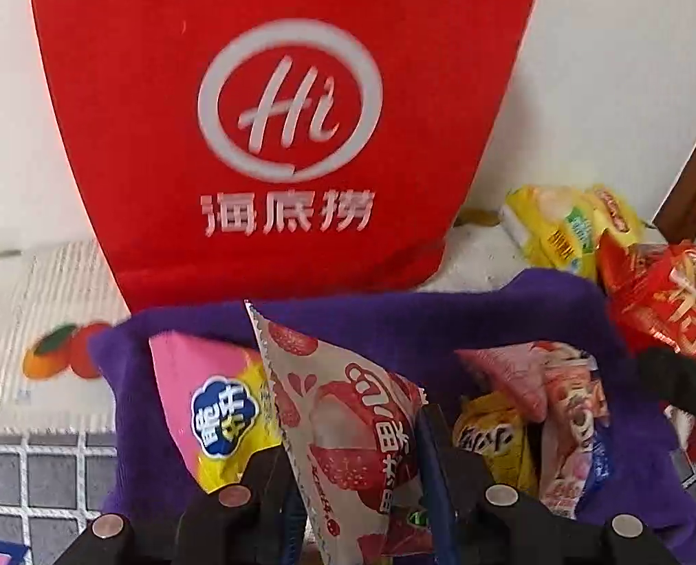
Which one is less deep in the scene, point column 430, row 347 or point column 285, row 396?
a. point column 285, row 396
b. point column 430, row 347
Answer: a.
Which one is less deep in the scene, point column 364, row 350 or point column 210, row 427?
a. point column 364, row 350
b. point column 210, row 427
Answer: b.
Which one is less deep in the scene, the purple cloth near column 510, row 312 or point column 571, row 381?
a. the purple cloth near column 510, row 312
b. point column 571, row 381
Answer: b.
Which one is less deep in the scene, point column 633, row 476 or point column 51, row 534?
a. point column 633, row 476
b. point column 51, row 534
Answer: b.
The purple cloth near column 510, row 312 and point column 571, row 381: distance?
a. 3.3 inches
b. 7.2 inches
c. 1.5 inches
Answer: a.
